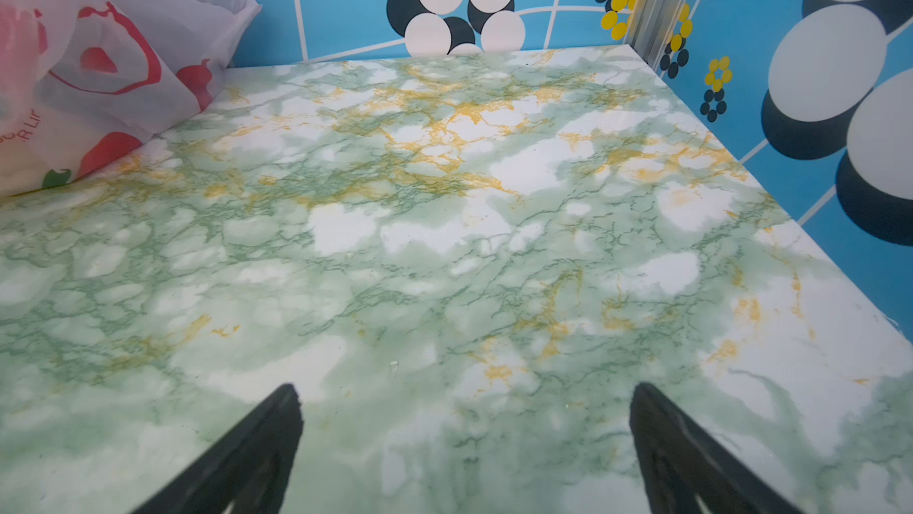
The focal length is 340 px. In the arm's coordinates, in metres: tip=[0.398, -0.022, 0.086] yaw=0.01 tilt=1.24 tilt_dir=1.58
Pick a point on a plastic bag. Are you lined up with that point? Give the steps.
Plastic bag: at (103, 28)
Going straight down, the gripper lands at: (454, 460)
Error right in the image: about -0.236 m
Error up in the image: about 0.201 m
Image right, in the arm's axes = (cos(yaw), sin(yaw)) = (cos(0.01), sin(0.01)) = (1.000, 0.010)
Image up, in the arm's axes = (-sin(yaw), cos(yaw)) = (-0.010, 1.000)
Move = error right * image right + error up * image up = -0.236 * (1.000, 0.010) + 0.201 * (-0.010, 1.000) = (-0.238, 0.199) m
Goal = tip + move = (0.398, -0.022) + (-0.238, 0.199) = (0.160, 0.177) m
Distance to move = sqrt((-0.238)^2 + 0.199^2) = 0.310 m
Lined up (within 0.02 m)? 0.310 >= 0.02, so no
